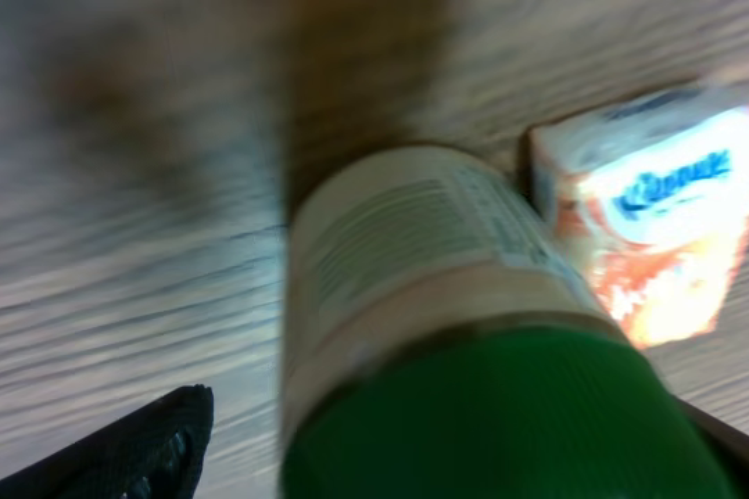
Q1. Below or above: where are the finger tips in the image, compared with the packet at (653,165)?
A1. Below.

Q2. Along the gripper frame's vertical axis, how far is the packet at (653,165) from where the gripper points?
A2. Up by 4.6 cm.

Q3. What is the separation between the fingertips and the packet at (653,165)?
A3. 7.4 cm.

